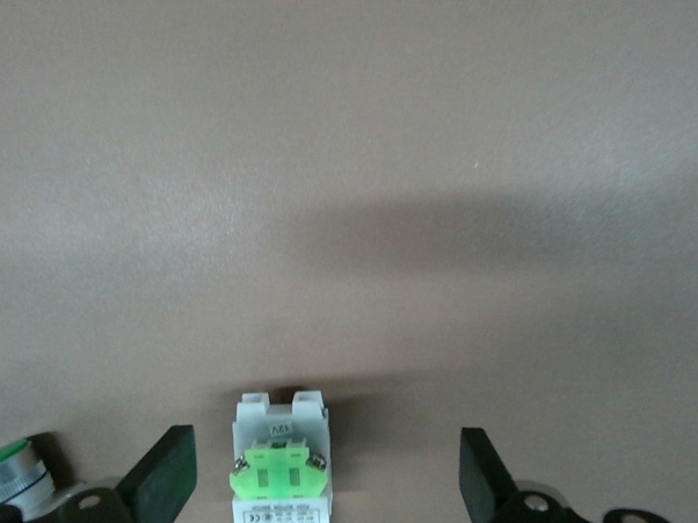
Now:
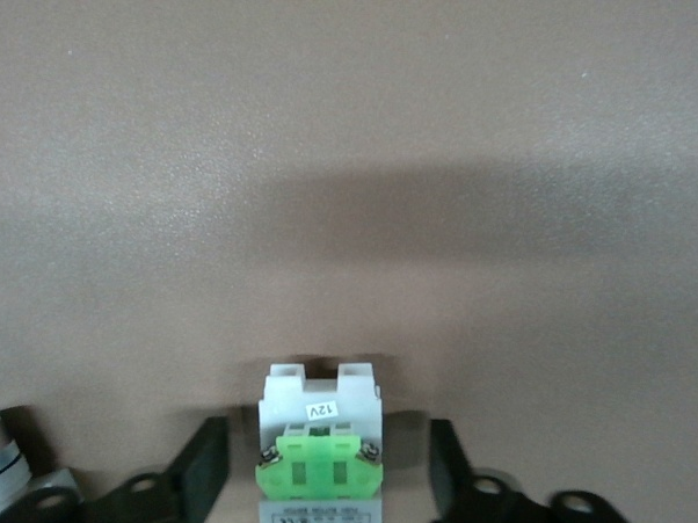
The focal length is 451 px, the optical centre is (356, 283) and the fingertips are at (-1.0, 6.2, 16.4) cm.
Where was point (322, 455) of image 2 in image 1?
[280, 463]
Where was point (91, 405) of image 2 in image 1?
[102, 430]
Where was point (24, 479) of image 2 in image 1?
[49, 491]
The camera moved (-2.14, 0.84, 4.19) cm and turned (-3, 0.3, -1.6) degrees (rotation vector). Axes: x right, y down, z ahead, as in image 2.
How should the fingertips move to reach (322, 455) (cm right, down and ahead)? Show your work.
Match in image 1: (280, 463)
Lens distortion: small
Without the rotation = (280, 463) rotated by (3, -0.3, 1.6) degrees = (274, 434)
Disparity in x = 274 − 322 = -48 px
Pixels from centre = 274 − 356 = -82 px
Depth = (focal length × move right − pixels from centre × move ahead) / disparity = (451 × (-2.14) − (-82) × 4.19) / (-48) = (-965.14 − (-343.58)) / (-48) = -621.56 / (-48) = 12.9 cm
Right of the camera = (x − centre x) × depth / focal length = (322 − 356) × 12.9 / 451 = -1.0 cm
Down from the camera = (y − centre y) × depth / focal length = (455 − 283) × 12.9 / 451 = 4.9 cm
From the fingertips = (right, down, depth) − fingertips = (-1.0, 4.9, 12.9) − (-1.0, 6.2, 16.4) = (0.0, -1.3, -3.5) cm
Between the fingers? maybe
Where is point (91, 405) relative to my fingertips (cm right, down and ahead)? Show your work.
Match in image 1: (102, 430)
Lens distortion: small
Without the rotation = (102, 430) rotated by (3, -0.3, 1.6) degrees = (99, 398)
Disparity in x = 99 − 91 = 8 px, too small to triangulate
Depth ≈ 15.3 cm
Right of the camera = (x − centre x) × depth / focal length = (91 − 356) × 15.3 / 451 = -9.0 cm
Down from the camera = (y − centre y) × depth / focal length = (405 − 283) × 15.3 / 451 = 4.1 cm
From the fingertips = (right, down, depth) − fingertips = (-9.0, 4.1, 15.3) − (-1.0, 6.2, 16.4) = (-8.0, -2.1, -1.1) cm
Between the fingers? no
